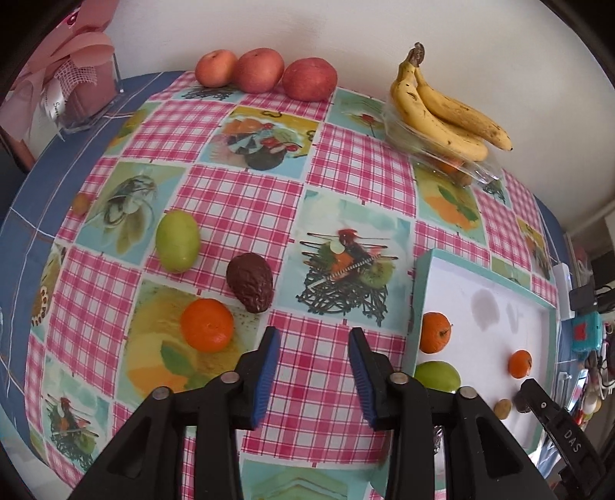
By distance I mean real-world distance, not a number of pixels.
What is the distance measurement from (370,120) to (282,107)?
0.130 meters

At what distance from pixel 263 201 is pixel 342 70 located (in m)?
0.293

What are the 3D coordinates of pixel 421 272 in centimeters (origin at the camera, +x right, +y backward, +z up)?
(10.0, -19.8, -0.1)

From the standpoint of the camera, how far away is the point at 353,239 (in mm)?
216

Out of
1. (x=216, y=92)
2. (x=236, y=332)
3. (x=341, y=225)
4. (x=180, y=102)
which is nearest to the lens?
(x=236, y=332)

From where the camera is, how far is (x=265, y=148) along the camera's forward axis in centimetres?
22.8

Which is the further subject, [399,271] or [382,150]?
[382,150]

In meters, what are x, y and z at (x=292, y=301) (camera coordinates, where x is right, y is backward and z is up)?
(-0.015, -0.188, -0.025)

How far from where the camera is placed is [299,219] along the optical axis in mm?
212

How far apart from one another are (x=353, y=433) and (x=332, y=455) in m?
0.026

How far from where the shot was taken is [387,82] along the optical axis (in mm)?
285

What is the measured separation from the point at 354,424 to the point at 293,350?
0.083 m

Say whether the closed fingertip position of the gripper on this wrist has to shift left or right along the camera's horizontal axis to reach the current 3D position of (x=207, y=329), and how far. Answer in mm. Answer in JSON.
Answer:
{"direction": "left", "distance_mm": 68}

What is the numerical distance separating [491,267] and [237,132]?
0.350 m

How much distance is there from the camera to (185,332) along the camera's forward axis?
0.462 ft

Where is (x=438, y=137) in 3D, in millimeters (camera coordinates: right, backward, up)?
(148, -214, 156)

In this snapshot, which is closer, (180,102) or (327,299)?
(327,299)

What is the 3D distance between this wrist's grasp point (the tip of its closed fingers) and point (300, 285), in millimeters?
68

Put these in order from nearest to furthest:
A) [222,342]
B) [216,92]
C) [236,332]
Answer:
[222,342]
[236,332]
[216,92]

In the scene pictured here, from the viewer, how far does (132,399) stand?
13.4cm

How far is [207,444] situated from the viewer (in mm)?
44

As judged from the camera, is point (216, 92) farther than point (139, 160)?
Yes

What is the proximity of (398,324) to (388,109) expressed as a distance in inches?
9.70

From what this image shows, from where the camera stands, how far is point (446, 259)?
0.204 m

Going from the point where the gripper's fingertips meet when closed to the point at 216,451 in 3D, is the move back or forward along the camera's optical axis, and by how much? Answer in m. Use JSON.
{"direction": "back", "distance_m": 0.089}

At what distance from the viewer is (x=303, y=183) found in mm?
221

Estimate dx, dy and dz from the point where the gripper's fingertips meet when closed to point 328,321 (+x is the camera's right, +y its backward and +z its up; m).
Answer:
(0.014, -0.058, -0.006)
